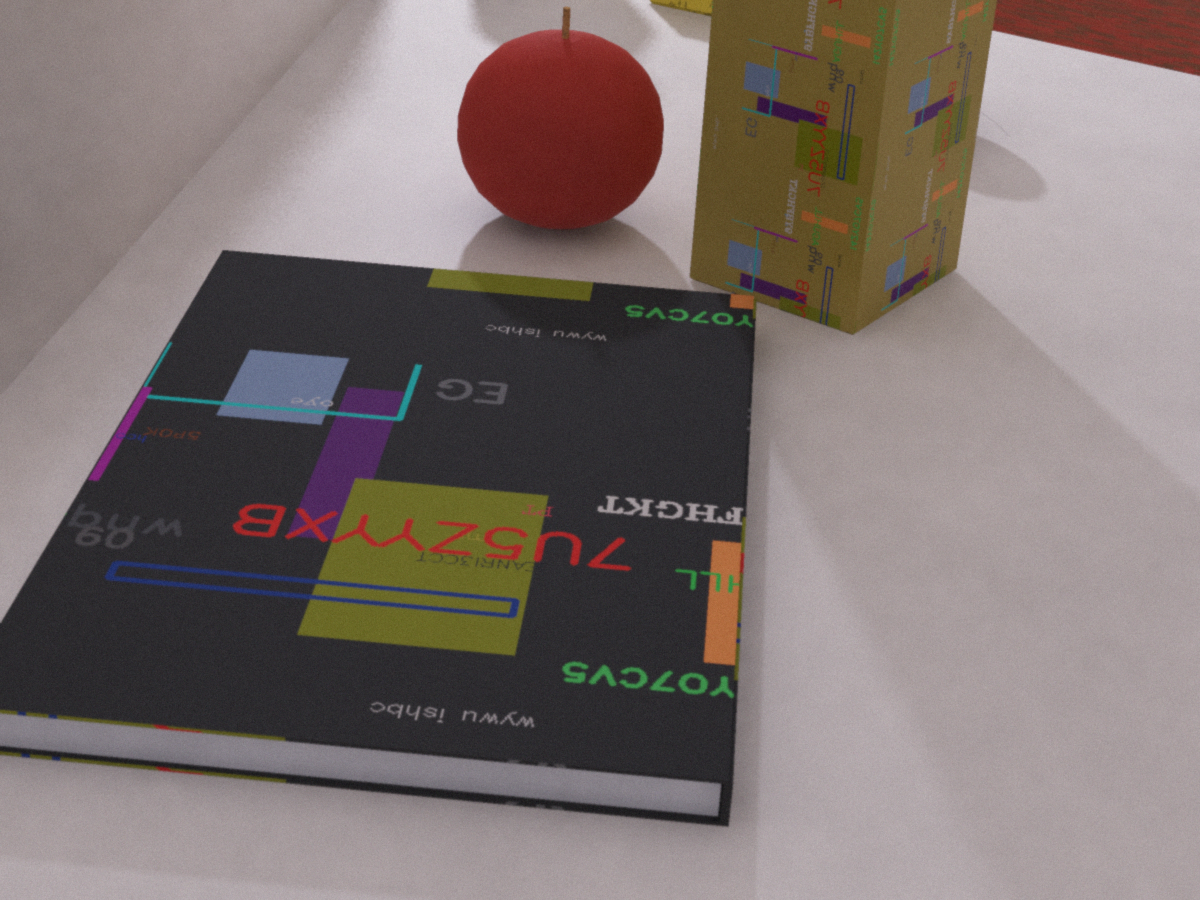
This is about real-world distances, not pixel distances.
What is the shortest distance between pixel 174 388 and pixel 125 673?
13.6 cm

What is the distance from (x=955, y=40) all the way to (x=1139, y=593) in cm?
20.0

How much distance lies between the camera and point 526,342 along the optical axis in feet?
2.070

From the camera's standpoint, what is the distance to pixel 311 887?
17.14 inches

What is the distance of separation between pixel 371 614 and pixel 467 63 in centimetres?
42.7

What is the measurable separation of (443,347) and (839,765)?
0.201m

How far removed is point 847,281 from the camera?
0.669 m

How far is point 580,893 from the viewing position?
438 millimetres

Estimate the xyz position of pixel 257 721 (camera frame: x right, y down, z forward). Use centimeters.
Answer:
(-7.4, 5.8, 46.3)

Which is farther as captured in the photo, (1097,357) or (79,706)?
(1097,357)

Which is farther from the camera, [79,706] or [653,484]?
[653,484]

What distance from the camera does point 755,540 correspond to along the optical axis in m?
0.564

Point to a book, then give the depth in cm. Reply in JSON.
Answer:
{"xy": [410, 545], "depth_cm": 52.9}

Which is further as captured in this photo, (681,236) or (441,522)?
(681,236)

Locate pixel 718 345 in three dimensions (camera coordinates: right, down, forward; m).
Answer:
(0.035, -0.031, 0.636)

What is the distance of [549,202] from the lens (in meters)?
0.708

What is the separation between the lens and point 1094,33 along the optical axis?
3.620m

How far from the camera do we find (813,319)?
0.682m
